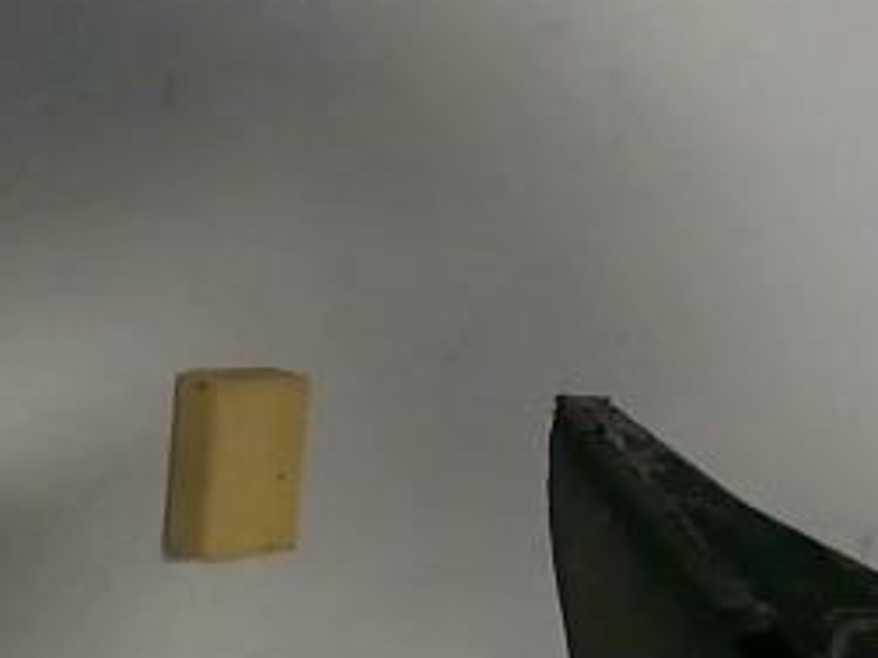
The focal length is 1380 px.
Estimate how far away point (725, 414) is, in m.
0.368
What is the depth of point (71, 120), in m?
0.226
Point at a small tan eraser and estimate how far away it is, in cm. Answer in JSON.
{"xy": [239, 421], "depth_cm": 24.2}
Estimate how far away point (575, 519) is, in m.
0.135
